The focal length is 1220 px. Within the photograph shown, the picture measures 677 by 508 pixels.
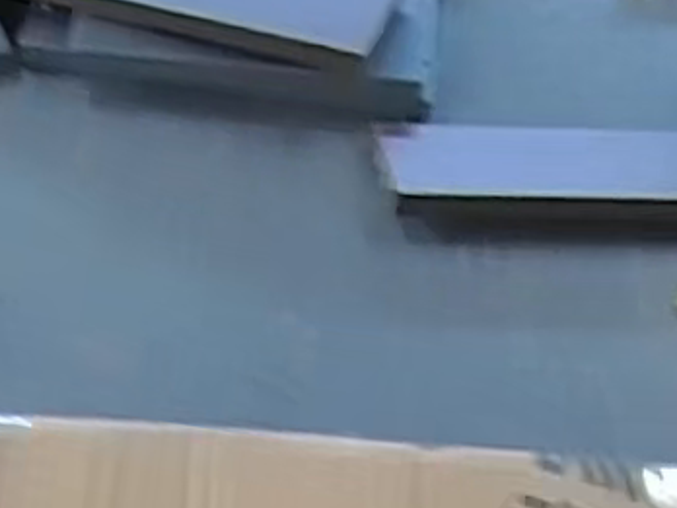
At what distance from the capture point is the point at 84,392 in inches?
27.79

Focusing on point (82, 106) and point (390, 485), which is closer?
point (390, 485)

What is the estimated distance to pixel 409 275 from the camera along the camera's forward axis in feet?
2.591

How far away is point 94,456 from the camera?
497mm

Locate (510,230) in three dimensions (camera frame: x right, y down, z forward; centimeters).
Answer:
(11.5, -1.5, 82.9)

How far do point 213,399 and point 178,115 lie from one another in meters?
0.234

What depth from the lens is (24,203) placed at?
792 millimetres

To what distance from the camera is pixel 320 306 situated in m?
0.770

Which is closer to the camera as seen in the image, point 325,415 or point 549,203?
point 325,415

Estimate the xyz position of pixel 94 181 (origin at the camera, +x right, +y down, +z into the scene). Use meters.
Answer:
(-0.165, -0.049, 0.815)

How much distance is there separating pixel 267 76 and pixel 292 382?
9.88 inches

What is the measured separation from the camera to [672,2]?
3.457 ft

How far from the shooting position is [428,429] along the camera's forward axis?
2.317 feet

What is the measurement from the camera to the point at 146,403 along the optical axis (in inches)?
27.98

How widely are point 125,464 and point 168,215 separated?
0.333 m

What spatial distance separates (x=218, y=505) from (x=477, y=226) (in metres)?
0.383

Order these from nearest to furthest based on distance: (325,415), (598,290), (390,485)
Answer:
(390,485)
(325,415)
(598,290)

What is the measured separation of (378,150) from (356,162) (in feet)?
0.054

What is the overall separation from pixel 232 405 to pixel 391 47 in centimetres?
31.1

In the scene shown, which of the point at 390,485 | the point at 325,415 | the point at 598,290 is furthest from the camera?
the point at 598,290

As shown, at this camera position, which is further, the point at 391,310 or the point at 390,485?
the point at 391,310

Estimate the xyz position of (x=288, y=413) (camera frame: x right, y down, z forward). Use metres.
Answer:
(-0.029, 0.094, 0.714)

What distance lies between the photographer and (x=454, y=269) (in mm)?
795
